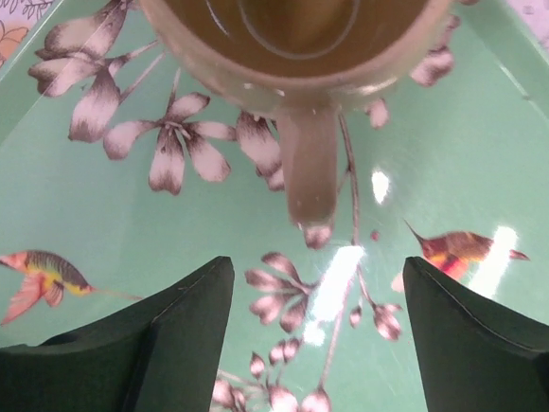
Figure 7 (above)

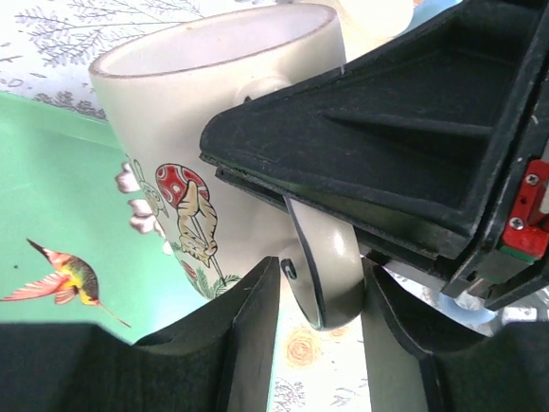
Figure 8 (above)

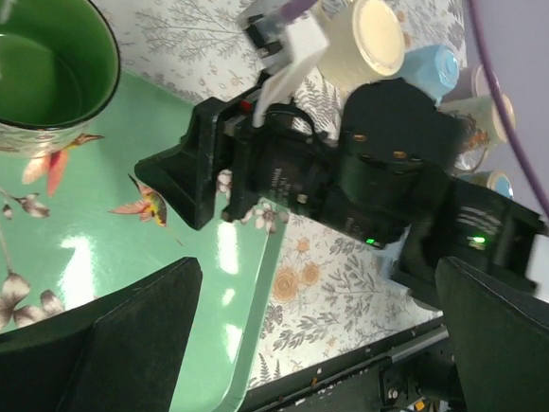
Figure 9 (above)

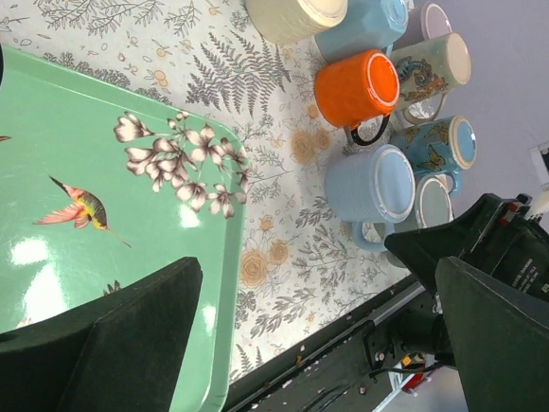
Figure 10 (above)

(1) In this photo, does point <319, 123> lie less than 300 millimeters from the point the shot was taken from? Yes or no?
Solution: no
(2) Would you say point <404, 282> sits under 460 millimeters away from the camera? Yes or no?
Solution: no
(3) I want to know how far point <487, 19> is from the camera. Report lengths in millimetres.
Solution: 712 millimeters
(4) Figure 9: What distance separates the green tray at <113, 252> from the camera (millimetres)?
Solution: 384 millimeters
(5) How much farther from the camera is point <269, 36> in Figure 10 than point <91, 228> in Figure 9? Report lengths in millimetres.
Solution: 128 millimeters
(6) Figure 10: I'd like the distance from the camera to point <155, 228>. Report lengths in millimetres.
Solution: 397 millimeters
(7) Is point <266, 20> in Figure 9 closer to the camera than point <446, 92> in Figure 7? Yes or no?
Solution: no
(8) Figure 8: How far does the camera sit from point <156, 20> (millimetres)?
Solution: 355 millimeters
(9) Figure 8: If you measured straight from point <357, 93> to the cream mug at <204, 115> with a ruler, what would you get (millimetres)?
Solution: 47 millimeters
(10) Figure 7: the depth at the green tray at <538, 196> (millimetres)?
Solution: 191 millimeters
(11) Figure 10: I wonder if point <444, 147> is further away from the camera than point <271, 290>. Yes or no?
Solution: yes
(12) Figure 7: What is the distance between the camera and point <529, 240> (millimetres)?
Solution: 197 millimeters
